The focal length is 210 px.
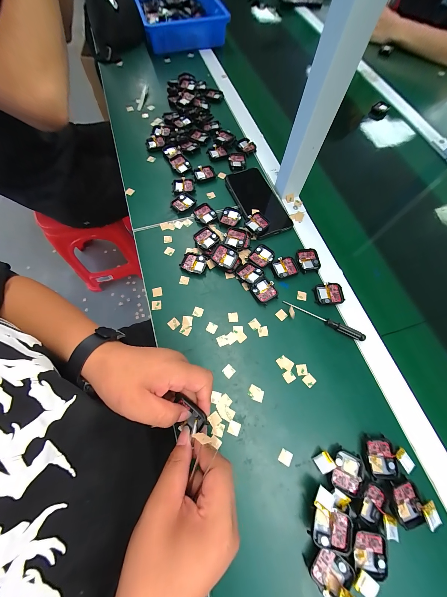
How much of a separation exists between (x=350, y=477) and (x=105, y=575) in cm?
27.5

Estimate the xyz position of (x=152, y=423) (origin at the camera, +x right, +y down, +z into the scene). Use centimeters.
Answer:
(-7.0, 12.3, 20.7)

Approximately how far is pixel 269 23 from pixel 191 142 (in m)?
1.268

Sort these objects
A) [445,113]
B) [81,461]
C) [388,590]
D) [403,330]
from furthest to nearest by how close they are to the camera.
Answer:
[403,330], [445,113], [388,590], [81,461]

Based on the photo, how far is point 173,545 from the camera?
6.07 inches

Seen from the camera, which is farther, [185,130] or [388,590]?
[185,130]

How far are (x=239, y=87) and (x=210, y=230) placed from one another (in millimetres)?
619

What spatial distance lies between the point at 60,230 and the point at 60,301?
2.095ft

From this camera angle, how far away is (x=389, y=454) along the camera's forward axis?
27.1 cm

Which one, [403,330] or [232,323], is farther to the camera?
[403,330]

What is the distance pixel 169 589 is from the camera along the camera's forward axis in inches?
5.64

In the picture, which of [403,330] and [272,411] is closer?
[272,411]

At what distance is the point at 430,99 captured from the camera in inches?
29.23

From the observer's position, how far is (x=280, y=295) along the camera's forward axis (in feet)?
1.158

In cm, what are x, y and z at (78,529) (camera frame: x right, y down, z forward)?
(-12.3, 19.6, 17.8)

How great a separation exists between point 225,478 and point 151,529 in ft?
0.213

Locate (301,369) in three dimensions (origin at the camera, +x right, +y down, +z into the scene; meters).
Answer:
(0.117, 0.107, 0.315)

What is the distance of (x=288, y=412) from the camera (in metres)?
0.296

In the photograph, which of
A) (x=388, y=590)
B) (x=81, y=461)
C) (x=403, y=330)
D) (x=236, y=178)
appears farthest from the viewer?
(x=403, y=330)

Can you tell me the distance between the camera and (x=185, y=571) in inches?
5.80

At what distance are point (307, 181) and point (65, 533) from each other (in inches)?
27.04

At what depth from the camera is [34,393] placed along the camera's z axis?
0.180 metres

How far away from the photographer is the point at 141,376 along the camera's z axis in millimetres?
208
